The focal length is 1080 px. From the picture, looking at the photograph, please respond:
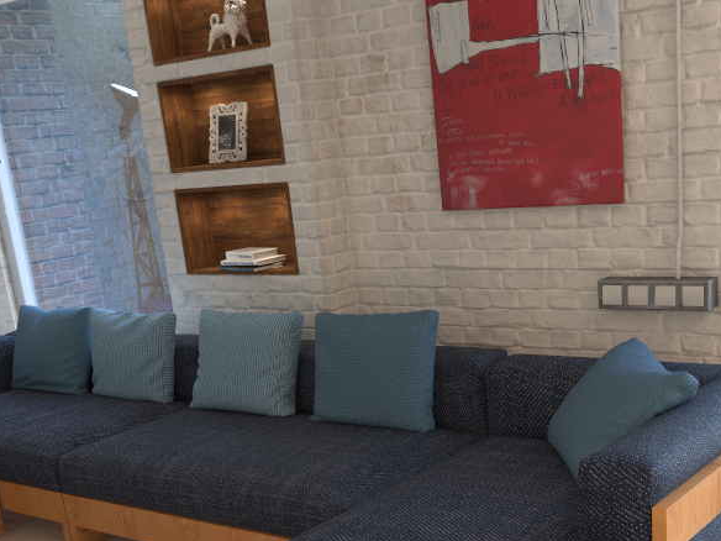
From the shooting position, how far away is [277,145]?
474cm

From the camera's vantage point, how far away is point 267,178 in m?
4.57

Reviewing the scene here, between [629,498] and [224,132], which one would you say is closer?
[629,498]

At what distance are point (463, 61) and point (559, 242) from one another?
0.73 m

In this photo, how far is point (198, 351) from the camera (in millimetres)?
4655

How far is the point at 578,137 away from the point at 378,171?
2.97 ft

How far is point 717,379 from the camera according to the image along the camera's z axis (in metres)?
3.21

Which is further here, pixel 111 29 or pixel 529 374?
pixel 111 29

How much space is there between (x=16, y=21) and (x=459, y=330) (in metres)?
3.00

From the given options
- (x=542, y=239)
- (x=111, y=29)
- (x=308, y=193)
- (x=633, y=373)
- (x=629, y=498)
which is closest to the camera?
(x=629, y=498)

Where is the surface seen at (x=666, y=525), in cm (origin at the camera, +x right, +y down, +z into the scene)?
(72, 59, 246)

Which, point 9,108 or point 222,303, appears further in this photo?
point 9,108

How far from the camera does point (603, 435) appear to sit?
9.73ft

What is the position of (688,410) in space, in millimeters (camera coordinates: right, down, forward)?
(882, 371, 2860)

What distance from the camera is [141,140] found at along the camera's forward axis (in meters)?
5.42

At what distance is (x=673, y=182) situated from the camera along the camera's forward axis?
144 inches

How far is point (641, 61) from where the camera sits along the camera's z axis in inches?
145

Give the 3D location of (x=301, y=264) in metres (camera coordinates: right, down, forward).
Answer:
(-0.24, -0.02, 4.53)

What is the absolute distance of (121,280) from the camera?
5.72m

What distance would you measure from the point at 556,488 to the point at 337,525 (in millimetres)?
632

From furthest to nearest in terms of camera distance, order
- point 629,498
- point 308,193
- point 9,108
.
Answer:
point 9,108 → point 308,193 → point 629,498

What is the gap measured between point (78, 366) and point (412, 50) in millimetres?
2066

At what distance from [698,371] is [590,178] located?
0.84m
